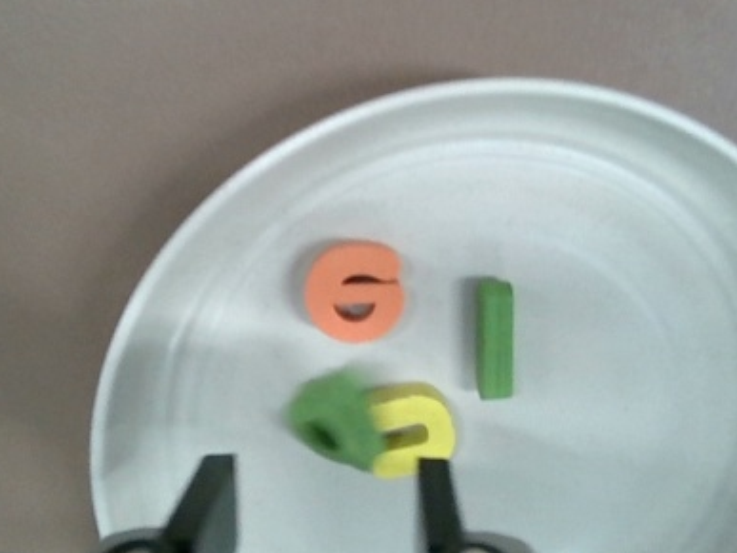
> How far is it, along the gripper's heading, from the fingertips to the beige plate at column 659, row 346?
0.04 m.
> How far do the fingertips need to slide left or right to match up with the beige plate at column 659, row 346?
Right: 0.09 m.
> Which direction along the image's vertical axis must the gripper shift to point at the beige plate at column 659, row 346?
Up.
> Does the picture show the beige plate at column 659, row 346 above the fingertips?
Yes.
